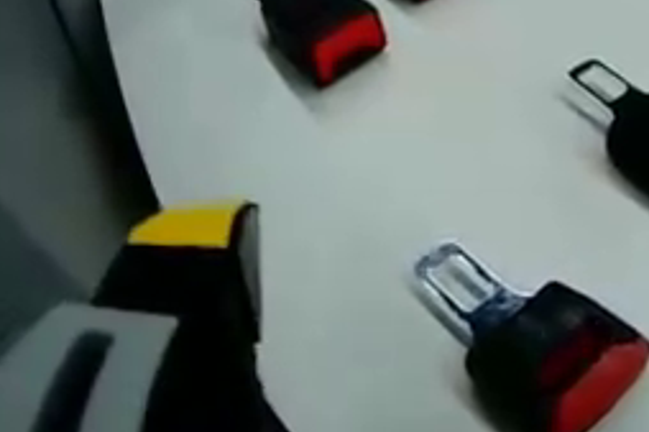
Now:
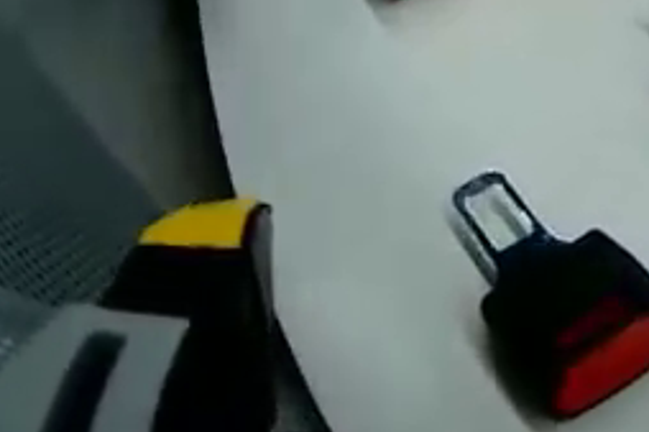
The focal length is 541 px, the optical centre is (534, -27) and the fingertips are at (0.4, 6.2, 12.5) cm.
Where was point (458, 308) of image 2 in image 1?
[441, 369]
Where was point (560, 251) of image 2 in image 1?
[525, 304]
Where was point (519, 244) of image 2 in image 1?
[485, 304]
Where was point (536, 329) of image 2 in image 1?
[519, 373]
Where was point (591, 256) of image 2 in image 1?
[555, 303]
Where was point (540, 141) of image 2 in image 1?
[482, 209]
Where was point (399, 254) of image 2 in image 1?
[375, 329]
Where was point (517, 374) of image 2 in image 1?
[507, 416]
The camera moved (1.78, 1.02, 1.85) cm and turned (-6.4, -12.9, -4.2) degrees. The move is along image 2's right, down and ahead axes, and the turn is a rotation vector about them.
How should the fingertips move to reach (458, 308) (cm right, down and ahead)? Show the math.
Match in image 1: (441, 369)
Lens distortion: too large to triangulate
Estimated depth ≈ 15.3 cm
Right of the camera ≈ -2.5 cm
Down from the camera ≈ 11.1 cm
Offset = (right, down, depth) - fingertips = (-2.5, 11.1, 15.3) - (0.4, 6.2, 12.5) = (-2.9, 4.9, 2.8) cm
Would closing now pinch that exact spot? no
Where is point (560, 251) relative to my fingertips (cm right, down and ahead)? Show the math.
Match in image 1: (525, 304)
Lens distortion: too large to triangulate
Estimated depth ≈ 14.3 cm
Right of the camera ≈ 0.8 cm
Down from the camera ≈ 8.1 cm
Offset = (right, down, depth) - fingertips = (0.8, 8.1, 14.3) - (0.4, 6.2, 12.5) = (0.4, 1.9, 1.8) cm
Would closing now pinch that exact spot? no
